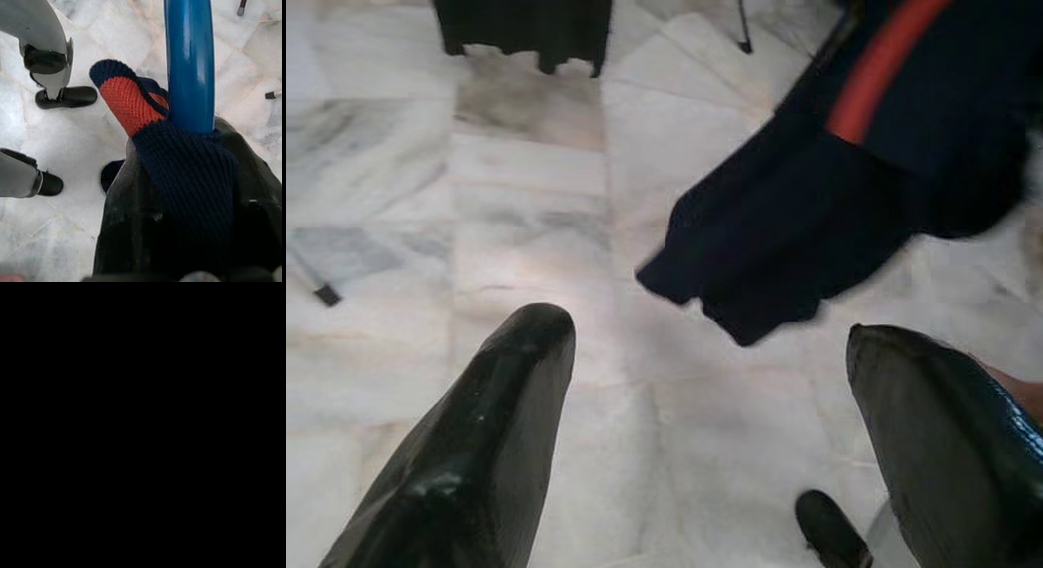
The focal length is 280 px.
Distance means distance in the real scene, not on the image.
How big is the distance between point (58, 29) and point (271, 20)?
935 mm

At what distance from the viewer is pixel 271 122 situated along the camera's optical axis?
998 millimetres

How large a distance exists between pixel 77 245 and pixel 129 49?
677mm

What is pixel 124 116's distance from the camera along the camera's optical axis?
65 millimetres

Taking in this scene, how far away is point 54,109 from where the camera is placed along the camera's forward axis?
92.4 cm

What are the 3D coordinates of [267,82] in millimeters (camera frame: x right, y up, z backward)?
(491, 229, -1021)

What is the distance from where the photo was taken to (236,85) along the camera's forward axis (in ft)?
3.310

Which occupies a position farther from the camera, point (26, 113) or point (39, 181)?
point (26, 113)

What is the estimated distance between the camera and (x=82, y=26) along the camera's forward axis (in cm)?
98.2

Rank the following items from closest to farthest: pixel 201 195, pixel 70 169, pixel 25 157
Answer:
pixel 201 195 → pixel 25 157 → pixel 70 169

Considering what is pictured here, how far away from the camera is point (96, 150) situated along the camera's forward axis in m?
0.908

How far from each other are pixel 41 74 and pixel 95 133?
37.4 centimetres

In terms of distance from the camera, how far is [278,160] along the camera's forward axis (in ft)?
3.207

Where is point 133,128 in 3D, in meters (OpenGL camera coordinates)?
(-0.002, 0.003, -0.063)

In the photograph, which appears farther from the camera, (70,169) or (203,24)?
(70,169)

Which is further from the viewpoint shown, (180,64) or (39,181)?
(39,181)

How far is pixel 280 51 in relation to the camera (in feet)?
3.434

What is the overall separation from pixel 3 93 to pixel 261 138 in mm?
909

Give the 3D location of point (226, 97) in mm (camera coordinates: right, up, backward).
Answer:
(318, 164, -998)

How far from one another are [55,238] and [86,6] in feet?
2.611

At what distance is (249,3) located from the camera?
107.0cm

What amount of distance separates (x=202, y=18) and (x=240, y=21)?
3.783 feet

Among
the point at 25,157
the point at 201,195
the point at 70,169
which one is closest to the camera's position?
the point at 201,195
